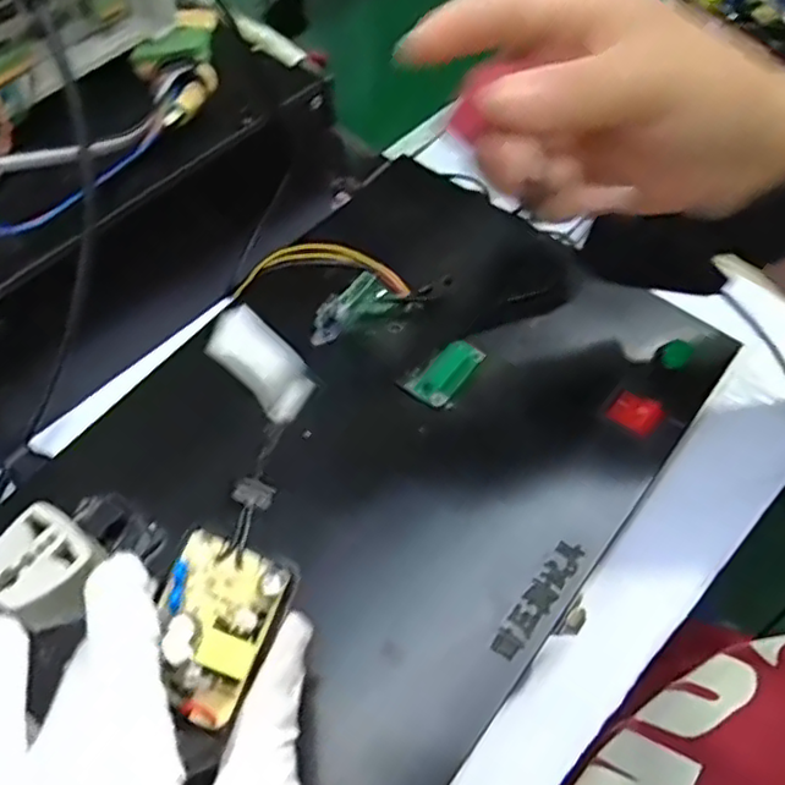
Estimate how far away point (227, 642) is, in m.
0.223
